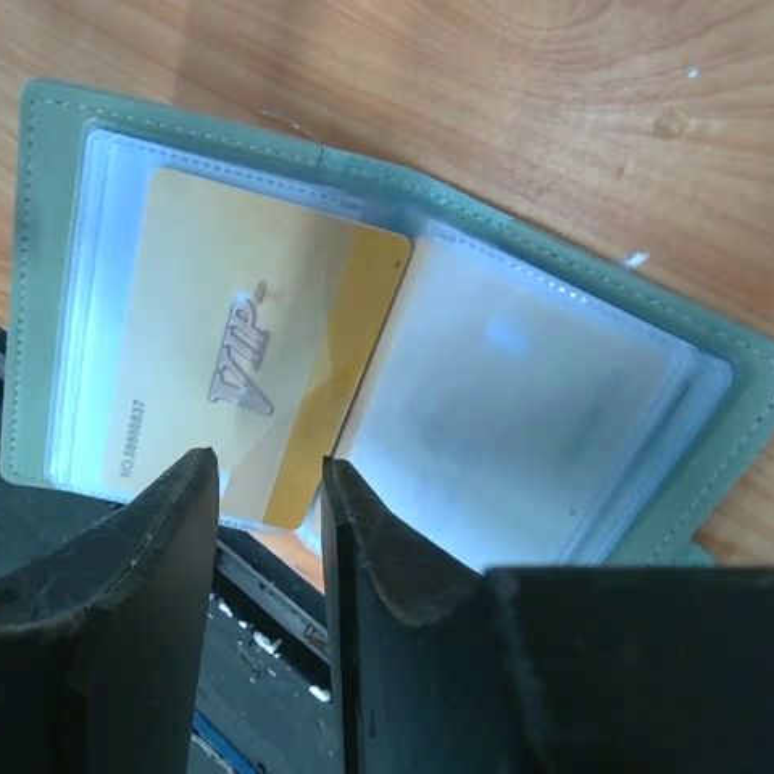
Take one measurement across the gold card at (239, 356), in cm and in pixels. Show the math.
True size ≈ 5.3 cm
Edge pixels: (126, 324), (354, 389)
Apparent size = √((354 − 126)² + (389 − 324)²) = 237 px
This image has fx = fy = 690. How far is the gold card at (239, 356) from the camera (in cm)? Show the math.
Depth = focal length × true size / apparent size = 690 × 5.3 / 237 = 15.4 cm
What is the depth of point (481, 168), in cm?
13.8
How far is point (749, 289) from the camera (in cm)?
11.6
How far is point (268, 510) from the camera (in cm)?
17.6
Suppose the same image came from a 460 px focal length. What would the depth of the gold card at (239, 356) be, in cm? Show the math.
Depth = focal length × true size / apparent size = 460 × 5.3 / 237 = 10.3 cm
